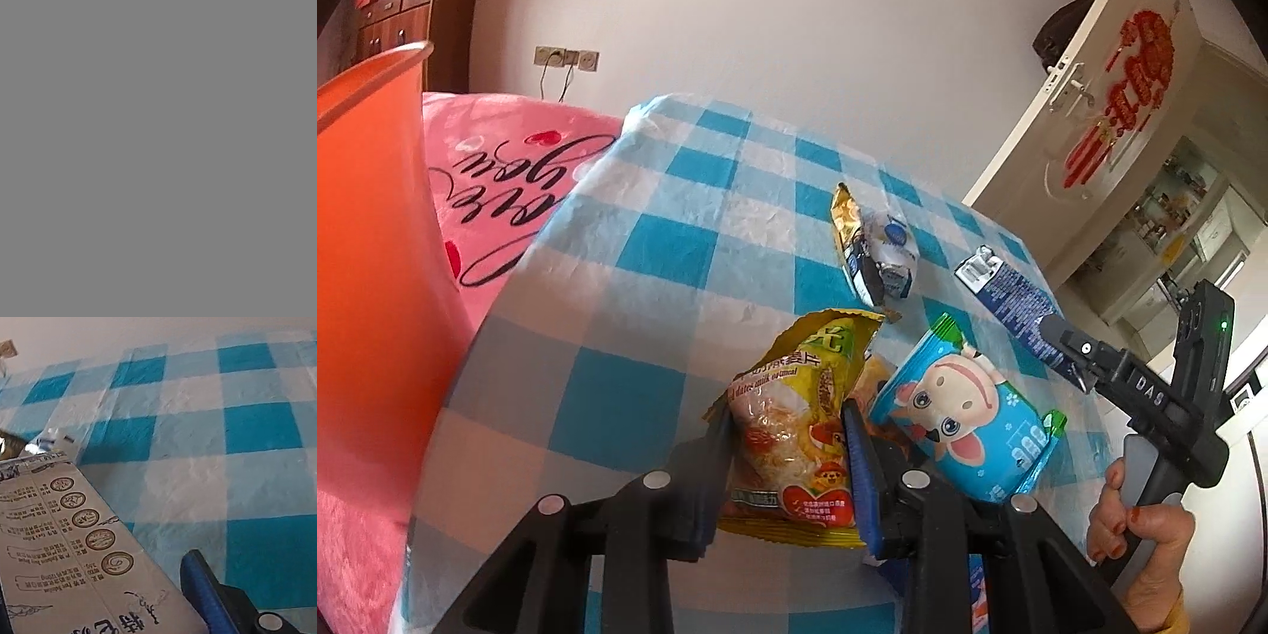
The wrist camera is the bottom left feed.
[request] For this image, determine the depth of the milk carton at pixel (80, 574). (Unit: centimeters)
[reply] 9.7
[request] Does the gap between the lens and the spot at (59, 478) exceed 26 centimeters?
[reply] no
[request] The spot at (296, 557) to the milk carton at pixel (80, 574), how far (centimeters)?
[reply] 12.0
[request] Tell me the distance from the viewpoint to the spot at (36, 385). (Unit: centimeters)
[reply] 38.2
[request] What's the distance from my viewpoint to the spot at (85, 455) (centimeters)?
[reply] 26.3
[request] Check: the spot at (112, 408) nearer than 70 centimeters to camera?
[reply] yes
